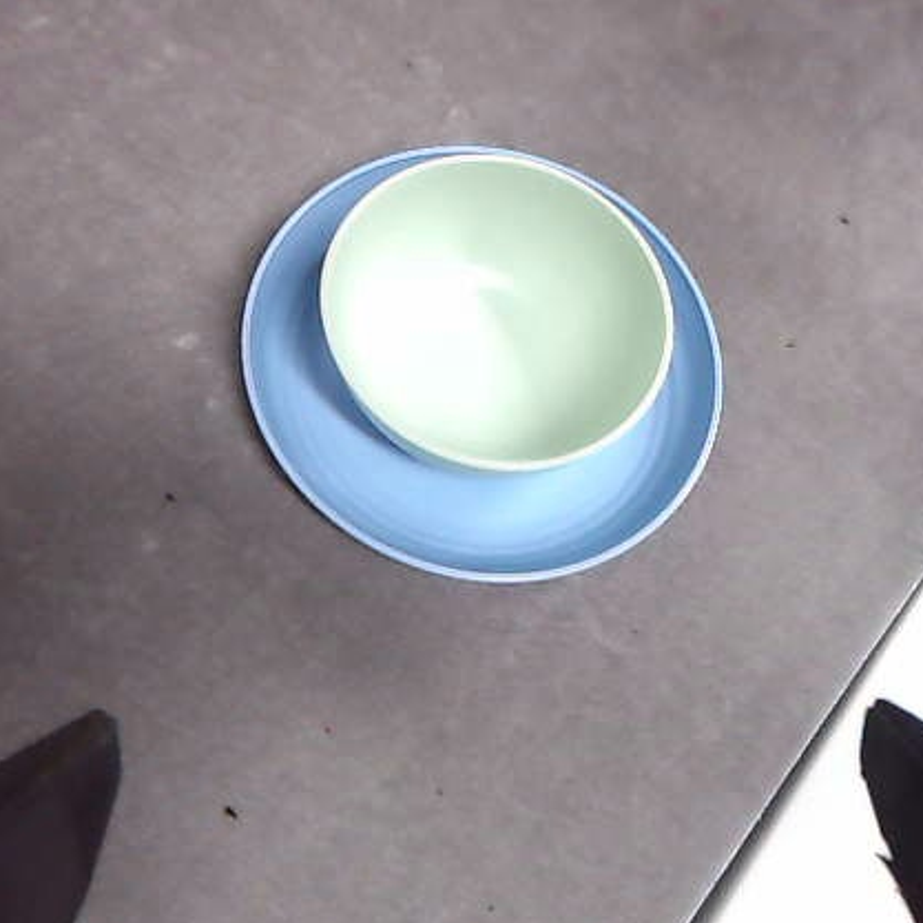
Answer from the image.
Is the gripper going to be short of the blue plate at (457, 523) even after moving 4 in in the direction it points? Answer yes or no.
Yes
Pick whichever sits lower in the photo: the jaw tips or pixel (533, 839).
Pixel (533, 839)
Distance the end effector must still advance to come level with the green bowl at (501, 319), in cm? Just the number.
33.5
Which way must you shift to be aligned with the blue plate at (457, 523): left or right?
left
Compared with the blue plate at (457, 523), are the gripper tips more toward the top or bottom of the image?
Bottom
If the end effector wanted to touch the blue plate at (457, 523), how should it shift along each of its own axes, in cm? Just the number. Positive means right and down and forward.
-1.6, 8.4, 27.3
